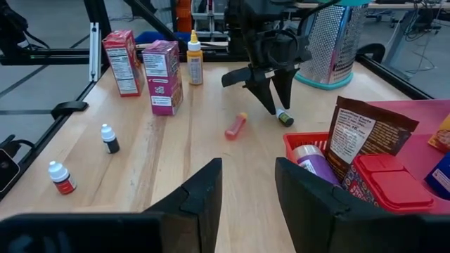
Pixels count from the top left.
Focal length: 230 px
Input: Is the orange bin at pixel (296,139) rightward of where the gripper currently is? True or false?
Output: true
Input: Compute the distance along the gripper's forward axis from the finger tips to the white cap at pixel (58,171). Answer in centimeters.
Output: I'd say 14.1 cm.
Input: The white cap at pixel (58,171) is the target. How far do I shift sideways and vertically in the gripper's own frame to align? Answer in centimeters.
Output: You'd move 21.4 cm left and 9.0 cm down.
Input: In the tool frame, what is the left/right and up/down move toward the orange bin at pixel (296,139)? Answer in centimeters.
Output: You'd move 8.5 cm right and 6.7 cm down.
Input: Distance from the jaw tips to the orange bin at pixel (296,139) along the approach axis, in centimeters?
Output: Close to 18.8 cm.
